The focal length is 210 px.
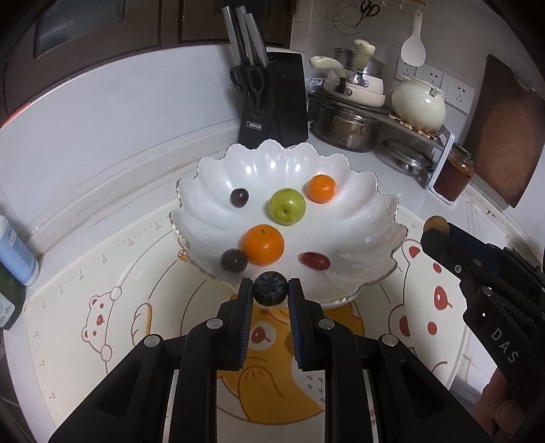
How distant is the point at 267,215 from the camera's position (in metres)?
0.301

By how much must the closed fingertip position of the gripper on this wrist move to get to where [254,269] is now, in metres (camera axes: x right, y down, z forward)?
(-0.018, 0.008, 0.103)

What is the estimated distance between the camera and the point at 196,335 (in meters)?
0.070

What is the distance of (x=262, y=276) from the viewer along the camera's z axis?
4.82 inches

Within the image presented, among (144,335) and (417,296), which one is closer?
(144,335)

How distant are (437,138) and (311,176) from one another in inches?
15.11

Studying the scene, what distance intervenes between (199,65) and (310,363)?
45.6 cm

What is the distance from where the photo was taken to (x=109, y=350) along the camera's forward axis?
153mm

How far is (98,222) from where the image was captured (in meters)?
0.277

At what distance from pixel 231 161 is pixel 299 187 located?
0.120 metres

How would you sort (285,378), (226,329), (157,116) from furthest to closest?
1. (157,116)
2. (285,378)
3. (226,329)

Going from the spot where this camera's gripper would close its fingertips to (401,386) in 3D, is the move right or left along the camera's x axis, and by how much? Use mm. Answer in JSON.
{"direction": "right", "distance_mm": 41}

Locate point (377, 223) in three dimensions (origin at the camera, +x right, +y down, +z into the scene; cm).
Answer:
(14.8, -1.1, 26.1)

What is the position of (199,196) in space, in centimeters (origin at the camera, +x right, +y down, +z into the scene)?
(-9.5, -4.8, 26.8)

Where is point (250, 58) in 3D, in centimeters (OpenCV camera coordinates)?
(-3.5, -30.6, 27.6)

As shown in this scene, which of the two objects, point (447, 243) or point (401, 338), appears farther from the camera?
point (401, 338)

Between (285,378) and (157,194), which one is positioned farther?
(157,194)

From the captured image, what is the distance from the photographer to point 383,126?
0.543 m

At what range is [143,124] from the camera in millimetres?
291

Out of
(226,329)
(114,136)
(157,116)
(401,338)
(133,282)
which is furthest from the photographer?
(157,116)

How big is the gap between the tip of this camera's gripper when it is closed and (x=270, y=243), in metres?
0.094

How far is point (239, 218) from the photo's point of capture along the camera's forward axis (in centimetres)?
29.3

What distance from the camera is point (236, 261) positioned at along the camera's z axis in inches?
8.41

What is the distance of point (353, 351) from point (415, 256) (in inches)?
11.58

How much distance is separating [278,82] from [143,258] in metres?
0.365

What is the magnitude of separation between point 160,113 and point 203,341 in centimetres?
39.3

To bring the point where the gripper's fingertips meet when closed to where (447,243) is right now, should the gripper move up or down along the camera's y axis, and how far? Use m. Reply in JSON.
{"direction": "up", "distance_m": 0.027}
